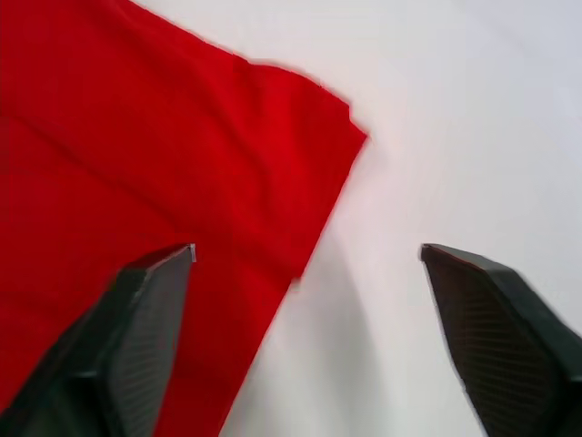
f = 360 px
<question>what is the distance from camera to the point at (345, 359) minus the distance to the point at (559, 326)
Answer in mm. Number only.</question>
<answer>67</answer>
<question>Depth-wise, which is further back, the point at (343, 415) or the point at (244, 91)?</question>
<answer>point at (244, 91)</answer>
<question>Which is the more distant of the point at (285, 77) and the point at (440, 266)?</question>
<answer>point at (285, 77)</answer>
<question>Where along the depth axis is the point at (207, 187), counting from the camera? Answer in mm. Number only.</question>
<answer>129</answer>
<question>what's the real distance the point at (343, 415) to the point at (207, 187)
Answer in mm. Number only.</question>
<answer>92</answer>
<question>Give the 3D distance separating the point at (440, 266) and the point at (345, 359). Answer in mm. Number only.</question>
<answer>56</answer>
